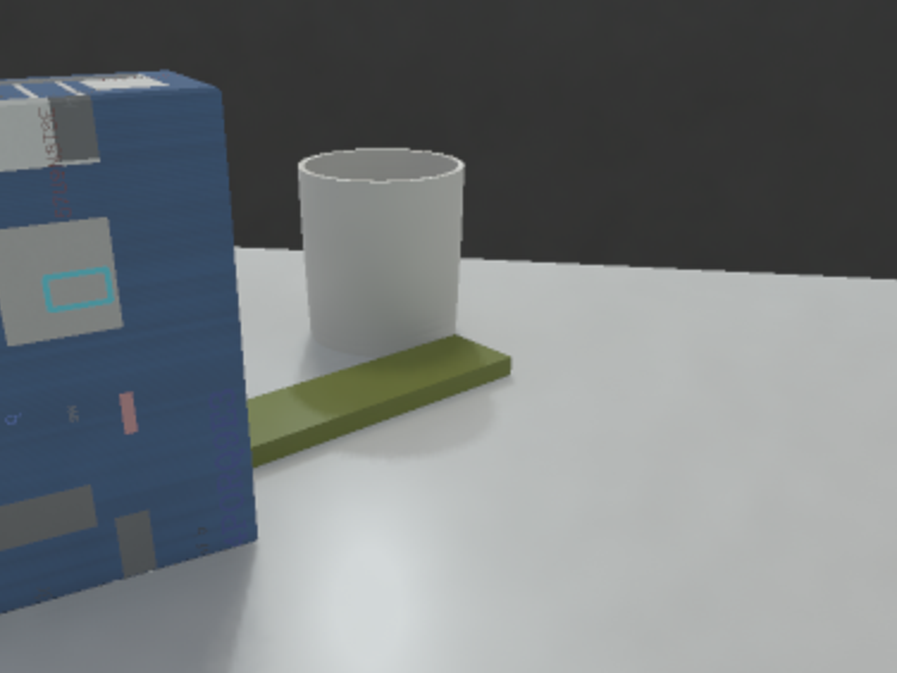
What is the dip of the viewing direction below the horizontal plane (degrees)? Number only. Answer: 21
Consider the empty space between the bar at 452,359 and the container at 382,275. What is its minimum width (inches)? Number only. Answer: 0.2
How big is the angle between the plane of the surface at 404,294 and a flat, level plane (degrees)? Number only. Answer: 88
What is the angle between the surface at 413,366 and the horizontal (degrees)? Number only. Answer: 0
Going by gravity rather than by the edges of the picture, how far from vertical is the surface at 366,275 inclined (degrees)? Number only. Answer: 2
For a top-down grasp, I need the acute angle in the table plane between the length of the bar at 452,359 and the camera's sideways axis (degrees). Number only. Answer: 42
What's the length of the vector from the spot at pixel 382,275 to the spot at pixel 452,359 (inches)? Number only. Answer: 1.3
